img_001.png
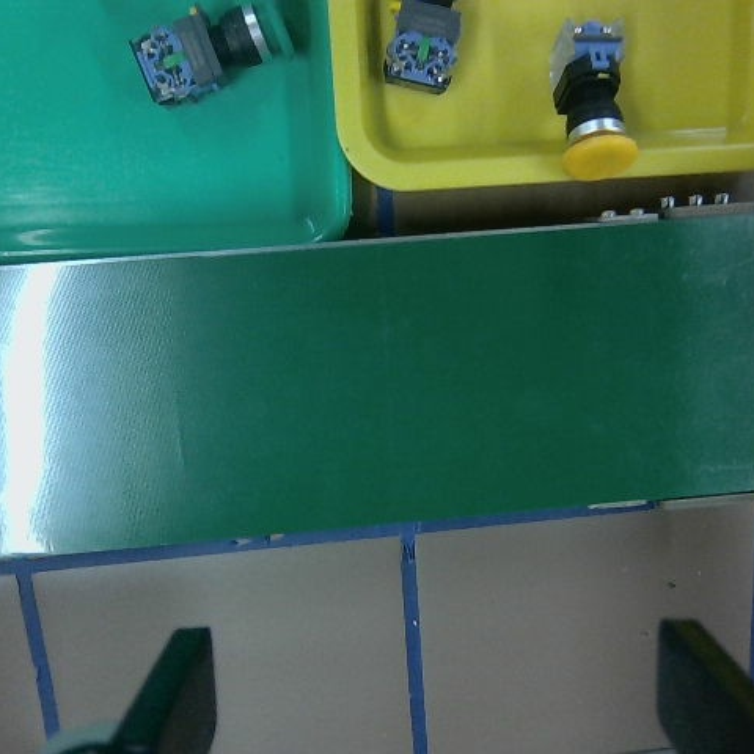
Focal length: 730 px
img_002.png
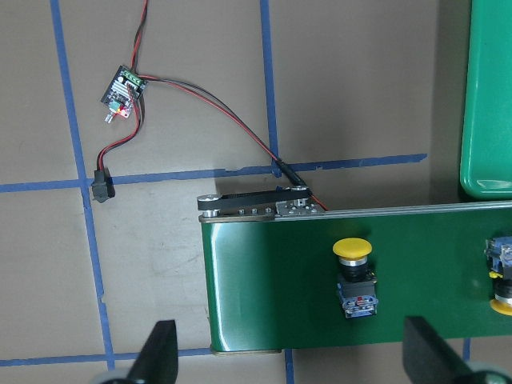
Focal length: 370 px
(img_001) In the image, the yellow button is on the right.
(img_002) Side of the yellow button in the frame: right.
